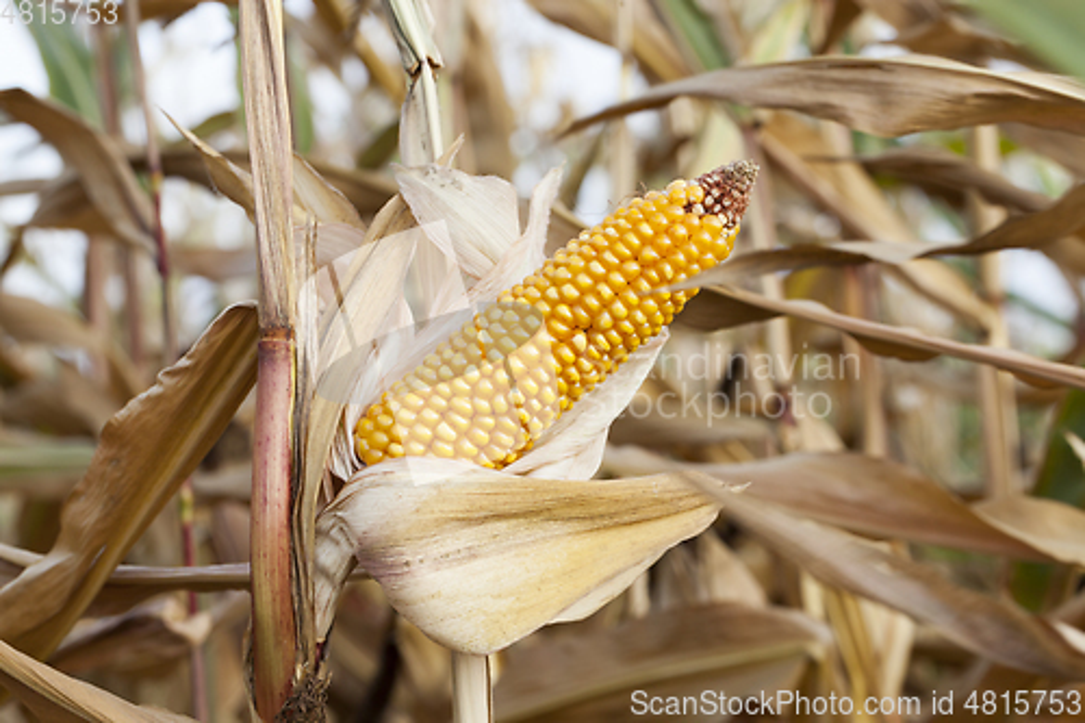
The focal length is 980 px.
[request] Does the dry brown leaf blade near (851, 496) or the white husk leaf near (589, 422) sit farther from the camera?
[reply] the dry brown leaf blade
[request] How distant is the dry brown leaf blade near (851, 496) from the surface at (541, 595)?
[reply] roughly 26.8 cm
[request] Tell me how far into the scene the papery husk near (504, 541) sits, measured from the camera.
[reply] roughly 30.2 cm
[request] Estimate depth: the surface at (261, 90).
[reply] roughly 31.2 cm
[request] Measured from the camera, is the surface at (109, 509) farther than the surface at (541, 595)?
[reply] yes
[request] How far is the surface at (884, 94) from where the picture was taken?
[reply] roughly 43.9 cm
[request] How far is the white husk leaf near (589, 422) from the papery husk near (504, 541)?
[reply] roughly 6.3 cm
